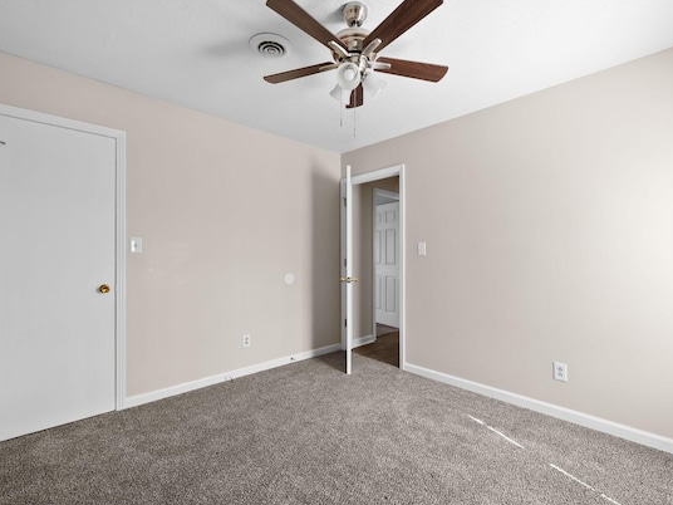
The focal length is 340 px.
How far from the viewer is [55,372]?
237 cm

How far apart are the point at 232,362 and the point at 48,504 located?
1655 mm

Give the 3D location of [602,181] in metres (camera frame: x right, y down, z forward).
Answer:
(1.80, -0.48, 2.24)

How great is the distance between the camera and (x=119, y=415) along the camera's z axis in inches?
100

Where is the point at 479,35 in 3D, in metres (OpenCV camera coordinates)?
(0.81, -1.23, 1.91)

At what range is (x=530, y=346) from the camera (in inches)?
101

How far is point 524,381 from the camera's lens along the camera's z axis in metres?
2.60

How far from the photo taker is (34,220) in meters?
2.29

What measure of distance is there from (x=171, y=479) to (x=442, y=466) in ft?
4.83

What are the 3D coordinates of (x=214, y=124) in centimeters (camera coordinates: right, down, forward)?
(-111, -116, 315)

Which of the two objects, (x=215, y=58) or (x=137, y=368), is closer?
(x=215, y=58)

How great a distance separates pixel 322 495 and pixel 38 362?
2.05 meters

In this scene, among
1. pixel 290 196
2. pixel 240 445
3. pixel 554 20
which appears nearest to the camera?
pixel 554 20

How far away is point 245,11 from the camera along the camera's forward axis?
178 centimetres

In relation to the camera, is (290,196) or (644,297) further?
(290,196)

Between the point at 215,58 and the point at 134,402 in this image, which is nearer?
the point at 215,58

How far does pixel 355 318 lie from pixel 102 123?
3.20 meters

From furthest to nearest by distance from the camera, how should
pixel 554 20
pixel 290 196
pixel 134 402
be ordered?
pixel 290 196
pixel 134 402
pixel 554 20

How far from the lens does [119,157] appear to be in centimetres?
263

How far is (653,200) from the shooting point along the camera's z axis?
204 centimetres

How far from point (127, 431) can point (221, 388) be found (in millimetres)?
796

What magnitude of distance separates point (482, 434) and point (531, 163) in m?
2.00

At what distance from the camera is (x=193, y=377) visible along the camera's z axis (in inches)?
119
